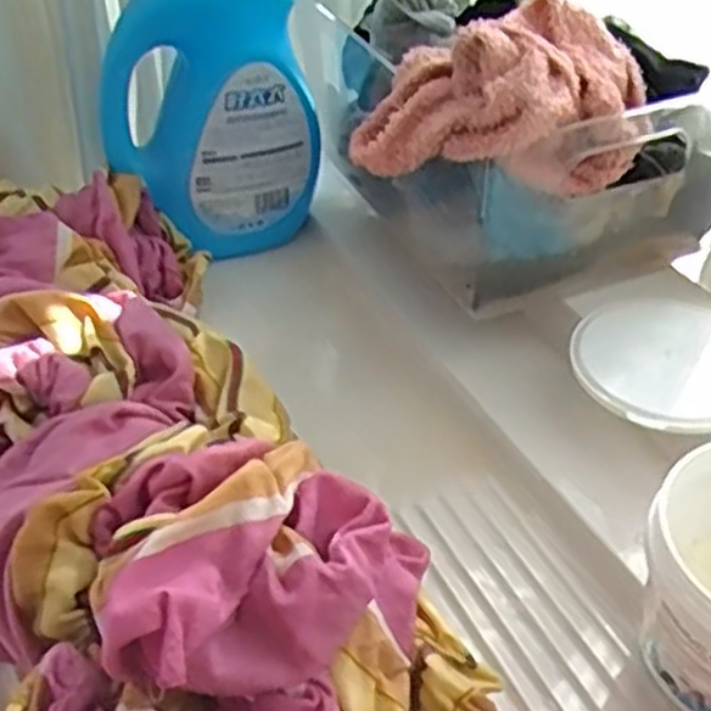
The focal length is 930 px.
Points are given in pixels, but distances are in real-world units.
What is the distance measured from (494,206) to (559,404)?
0.154 m

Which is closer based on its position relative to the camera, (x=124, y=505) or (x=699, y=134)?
(x=124, y=505)

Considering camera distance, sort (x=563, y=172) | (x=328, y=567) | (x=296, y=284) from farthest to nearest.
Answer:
(x=296, y=284) → (x=563, y=172) → (x=328, y=567)

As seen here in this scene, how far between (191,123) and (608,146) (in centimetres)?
33.2

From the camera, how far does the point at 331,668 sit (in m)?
0.399

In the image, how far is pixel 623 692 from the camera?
0.492m

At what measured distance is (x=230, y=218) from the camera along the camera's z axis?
0.767 meters

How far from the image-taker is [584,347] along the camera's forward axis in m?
0.601

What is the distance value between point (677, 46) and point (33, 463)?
798 millimetres

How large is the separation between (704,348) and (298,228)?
0.362 metres

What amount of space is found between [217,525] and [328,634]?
0.214 feet

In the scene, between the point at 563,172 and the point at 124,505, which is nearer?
the point at 124,505

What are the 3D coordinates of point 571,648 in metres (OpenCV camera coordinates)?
(0.118, 0.160, 0.508)

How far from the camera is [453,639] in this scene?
44.8 cm

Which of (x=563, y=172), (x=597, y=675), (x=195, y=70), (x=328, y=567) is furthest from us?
(x=195, y=70)

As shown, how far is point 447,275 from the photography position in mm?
639

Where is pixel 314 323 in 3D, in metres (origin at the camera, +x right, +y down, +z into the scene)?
(-0.038, -0.030, 0.868)

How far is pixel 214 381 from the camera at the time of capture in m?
0.555

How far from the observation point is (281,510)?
1.286 ft

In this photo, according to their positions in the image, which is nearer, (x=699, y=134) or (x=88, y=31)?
(x=699, y=134)

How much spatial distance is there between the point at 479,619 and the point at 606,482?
15.5 centimetres

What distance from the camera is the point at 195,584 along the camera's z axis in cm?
36.3

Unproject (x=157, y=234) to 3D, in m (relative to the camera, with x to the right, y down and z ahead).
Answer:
(-0.158, -0.097, 0.741)
